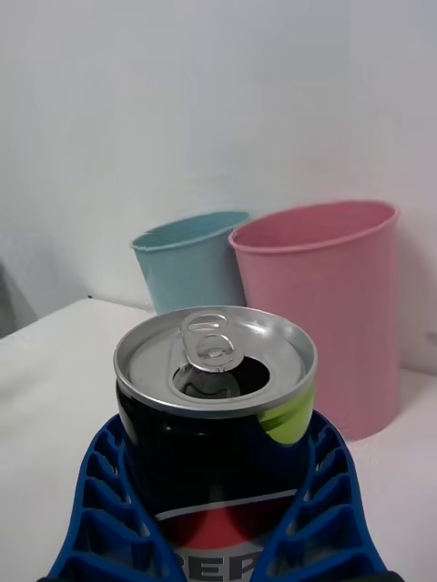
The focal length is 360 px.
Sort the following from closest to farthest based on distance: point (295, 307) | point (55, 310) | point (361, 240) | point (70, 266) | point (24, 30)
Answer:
point (361, 240)
point (295, 307)
point (24, 30)
point (70, 266)
point (55, 310)

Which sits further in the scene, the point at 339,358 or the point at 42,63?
the point at 42,63

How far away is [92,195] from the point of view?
31.10 inches

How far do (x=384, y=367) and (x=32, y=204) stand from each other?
1.021 m

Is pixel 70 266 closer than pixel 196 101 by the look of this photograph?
No

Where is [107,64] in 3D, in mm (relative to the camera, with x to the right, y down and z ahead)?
(-176, -380, 584)

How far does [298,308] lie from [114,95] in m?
0.514

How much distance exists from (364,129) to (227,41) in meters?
0.205

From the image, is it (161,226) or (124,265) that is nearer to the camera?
(161,226)

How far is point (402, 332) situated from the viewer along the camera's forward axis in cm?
44.0

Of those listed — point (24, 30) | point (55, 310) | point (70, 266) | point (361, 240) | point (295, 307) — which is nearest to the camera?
point (361, 240)

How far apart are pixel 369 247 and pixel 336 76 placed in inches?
7.94

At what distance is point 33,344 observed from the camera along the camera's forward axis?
814 millimetres

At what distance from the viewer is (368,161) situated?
38.2 cm

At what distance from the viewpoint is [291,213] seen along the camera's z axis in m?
0.435

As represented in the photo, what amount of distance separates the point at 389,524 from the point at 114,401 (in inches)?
15.15

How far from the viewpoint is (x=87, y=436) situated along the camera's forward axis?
18.82 inches

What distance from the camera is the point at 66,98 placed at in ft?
2.299

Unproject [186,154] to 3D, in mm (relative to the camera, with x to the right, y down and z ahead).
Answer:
(-44, -216, 551)

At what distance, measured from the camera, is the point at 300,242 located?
0.441 meters

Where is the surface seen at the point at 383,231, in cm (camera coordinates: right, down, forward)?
(14.1, -5.2, 29.6)

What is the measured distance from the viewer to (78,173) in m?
0.787

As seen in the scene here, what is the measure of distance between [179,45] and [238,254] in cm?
33.1
